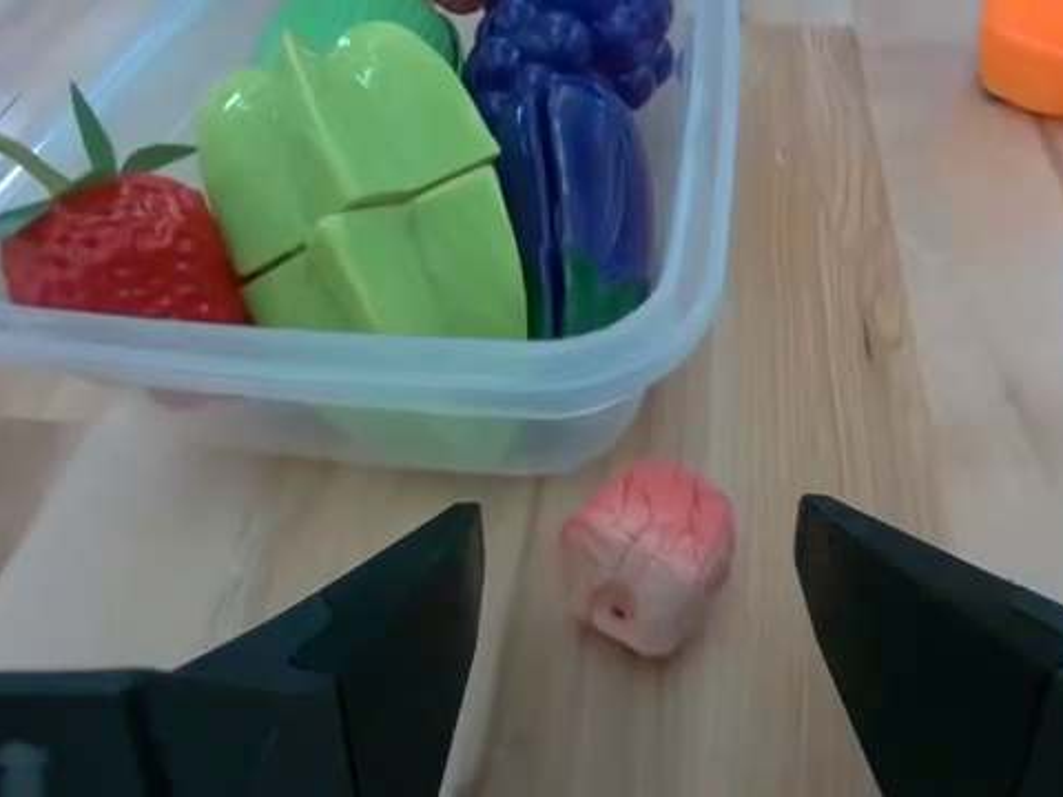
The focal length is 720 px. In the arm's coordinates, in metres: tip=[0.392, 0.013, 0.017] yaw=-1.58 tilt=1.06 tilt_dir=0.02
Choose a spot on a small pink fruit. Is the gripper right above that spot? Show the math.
Small pink fruit: pixel (647, 539)
Going straight down, the gripper lands at: (636, 531)
Offset right in the image ≈ 0.001 m
Offset up in the image ≈ -0.002 m
Image right, in the arm's axes = (cos(yaw), sin(yaw)) = (cos(-1.58), sin(-1.58)) = (-0.009, -1.000)
Image up, in the arm's axes = (-sin(yaw), cos(yaw)) = (1.000, -0.009)
Move = offset right * image right + offset up * image up = 0.001 * (-0.009, -1.000) + (-0.002) * (1.000, -0.009) = (-0.002, -0.001) m
New position = tip + move = (0.392, 0.013) + (-0.002, -0.001) = (0.390, 0.012) m
Length of the move = sqrt((-0.002)^2 + (-0.001)^2) = 0.002 m
Lined up (within 0.02 m)? 0.002 < 0.02, so yes
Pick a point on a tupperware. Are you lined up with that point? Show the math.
Tupperware: pixel (377, 399)
Going straight down, the gripper lands at: (636, 531)
Offset right in the image ≈ -0.035 m
Offset up in the image ≈ 0.007 m
Image right, in the arm's axes = (cos(yaw), sin(yaw)) = (cos(-1.58), sin(-1.58)) = (-0.009, -1.000)
Image up, in the arm's axes = (-sin(yaw), cos(yaw)) = (1.000, -0.009)
Move = offset right * image right + offset up * image up = -0.035 * (-0.009, -1.000) + 0.007 * (1.000, -0.009) = (0.007, 0.035) m
New position = tip + move = (0.392, 0.013) + (0.007, 0.035) = (0.399, 0.048) m
Length of the move = sqrt(0.007^2 + 0.035^2) = 0.036 m
Lined up (within 0.02 m)? 0.036 >= 0.02, so no
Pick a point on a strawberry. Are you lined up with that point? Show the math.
Strawberry: pixel (111, 251)
Going straight down, the gripper lands at: (636, 531)
Offset right in the image ≈ -0.076 m
Offset up in the image ≈ 0.028 m
Image right, in the arm's axes = (cos(yaw), sin(yaw)) = (cos(-1.58), sin(-1.58)) = (-0.009, -1.000)
Image up, in the arm's axes = (-sin(yaw), cos(yaw)) = (1.000, -0.009)
Move = offset right * image right + offset up * image up = -0.076 * (-0.009, -1.000) + 0.028 * (1.000, -0.009) = (0.029, 0.076) m
New position = tip + move = (0.392, 0.013) + (0.029, 0.076) = (0.421, 0.089) m
Length of the move = sqrt(0.029^2 + 0.076^2) = 0.081 m
Lined up (within 0.02 m)? 0.081 >= 0.02, so no
